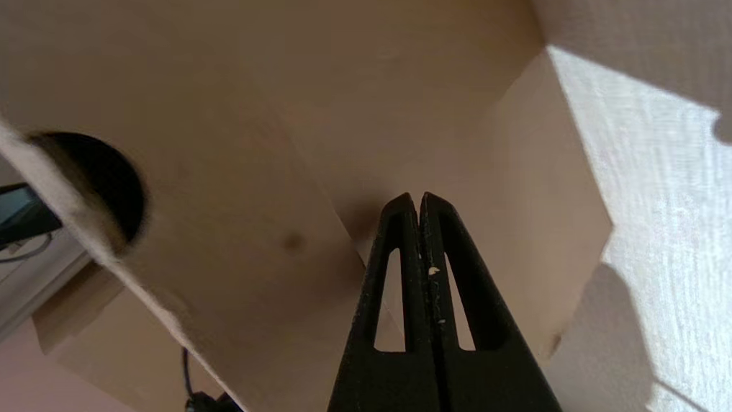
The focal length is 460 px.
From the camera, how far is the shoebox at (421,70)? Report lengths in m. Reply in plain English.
From the viewpoint of this photo, the shoebox at (421,70) is 0.144 meters away.

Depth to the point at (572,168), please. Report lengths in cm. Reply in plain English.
The point at (572,168) is at a depth of 19.1 centimeters.

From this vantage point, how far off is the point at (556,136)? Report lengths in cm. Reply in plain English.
The point at (556,136) is at a depth of 18.4 centimeters.

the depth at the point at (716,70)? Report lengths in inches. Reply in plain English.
Looking through the camera, the point at (716,70) is about 5.4 inches away.

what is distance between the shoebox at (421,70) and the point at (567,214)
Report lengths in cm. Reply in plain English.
The straight-line distance between the shoebox at (421,70) and the point at (567,214) is 9.6 centimeters.

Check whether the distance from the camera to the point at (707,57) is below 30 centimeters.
Yes.

